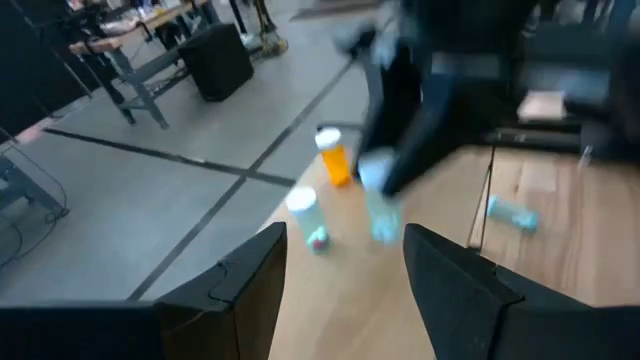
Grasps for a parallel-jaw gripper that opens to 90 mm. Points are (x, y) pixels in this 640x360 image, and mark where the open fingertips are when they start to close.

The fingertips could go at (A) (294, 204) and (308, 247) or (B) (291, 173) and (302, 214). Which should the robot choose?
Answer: A

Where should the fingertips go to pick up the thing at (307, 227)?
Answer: [[274, 238], [347, 205]]

